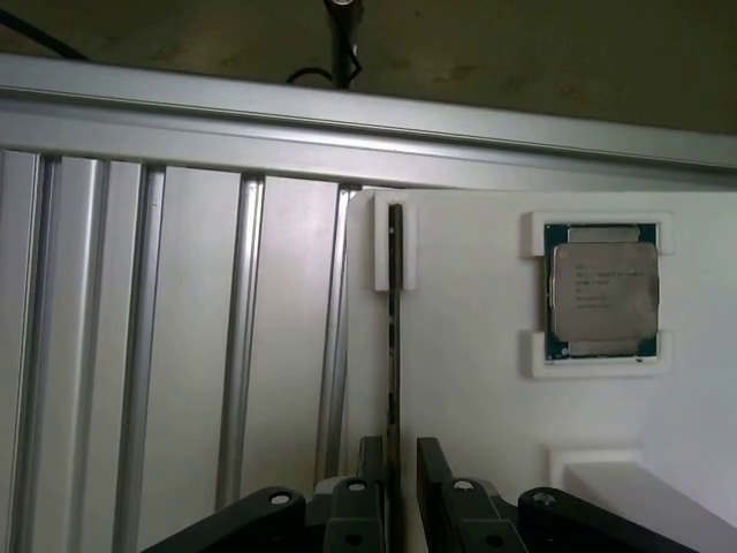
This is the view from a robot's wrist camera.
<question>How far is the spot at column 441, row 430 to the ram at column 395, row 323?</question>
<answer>4.9 centimeters</answer>
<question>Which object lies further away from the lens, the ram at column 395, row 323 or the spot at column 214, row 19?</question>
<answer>the spot at column 214, row 19</answer>
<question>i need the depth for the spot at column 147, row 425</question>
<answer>18.3 centimeters</answer>
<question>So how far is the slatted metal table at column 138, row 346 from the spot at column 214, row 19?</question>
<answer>109.6 centimeters</answer>
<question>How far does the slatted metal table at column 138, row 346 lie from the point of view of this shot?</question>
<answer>18.5 centimeters</answer>
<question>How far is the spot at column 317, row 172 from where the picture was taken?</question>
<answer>18.5 centimeters</answer>
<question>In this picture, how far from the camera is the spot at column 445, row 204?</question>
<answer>18.1 centimeters</answer>
